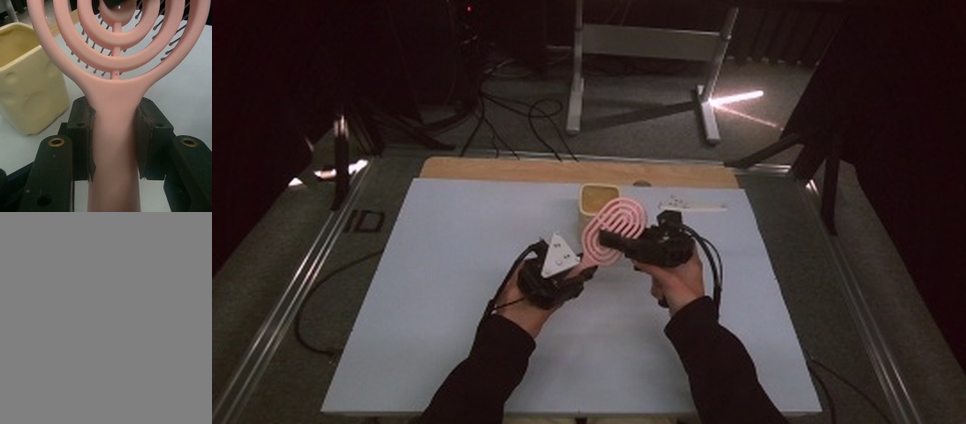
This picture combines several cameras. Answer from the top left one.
please estimate depth for the pink plastic hairbrush at (114, 109) -> about 79 mm
please estimate depth for the spot at (76, 89) -> about 307 mm
please estimate depth for the spot at (71, 83) -> about 317 mm
